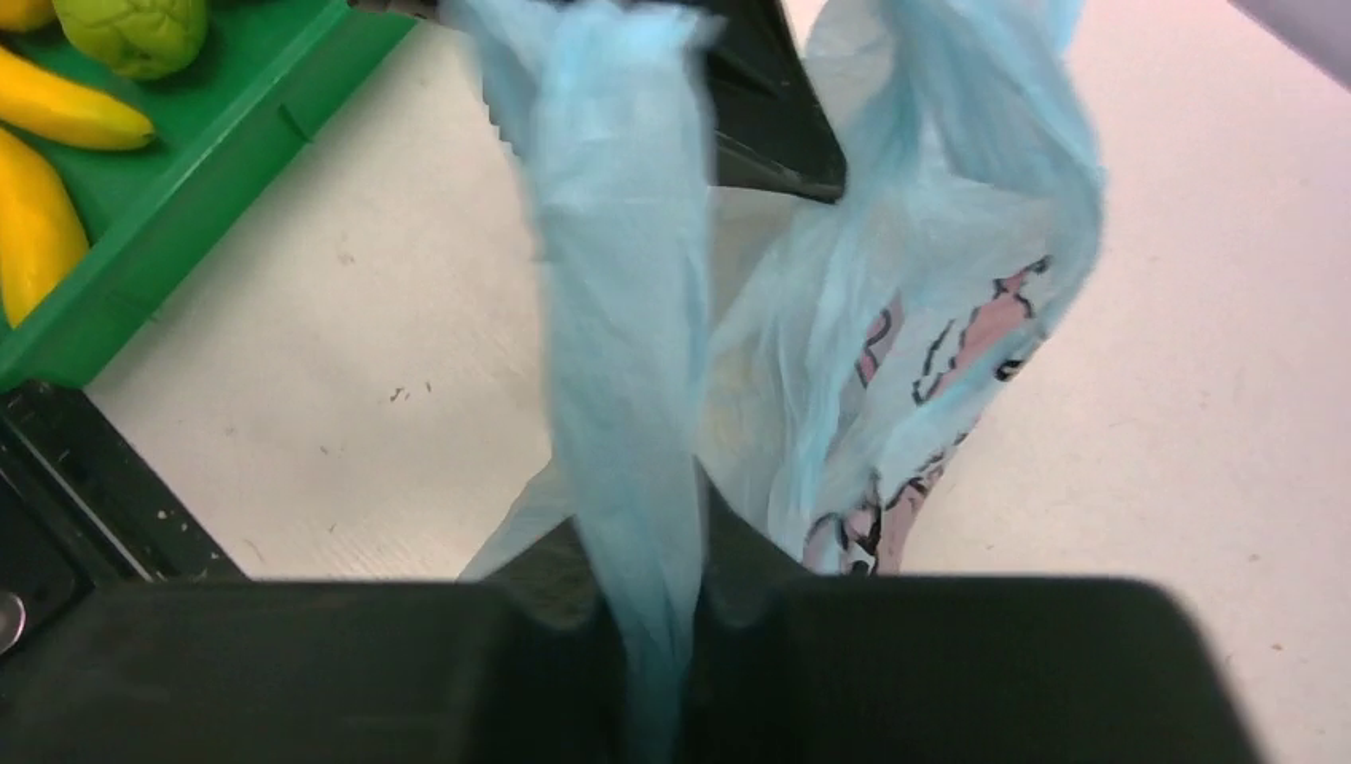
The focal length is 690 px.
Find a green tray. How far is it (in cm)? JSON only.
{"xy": [241, 110], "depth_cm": 32.4}
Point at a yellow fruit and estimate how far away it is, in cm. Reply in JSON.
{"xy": [53, 107], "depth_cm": 35.0}
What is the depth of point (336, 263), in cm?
37.4
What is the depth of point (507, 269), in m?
0.381
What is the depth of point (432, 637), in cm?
3.1
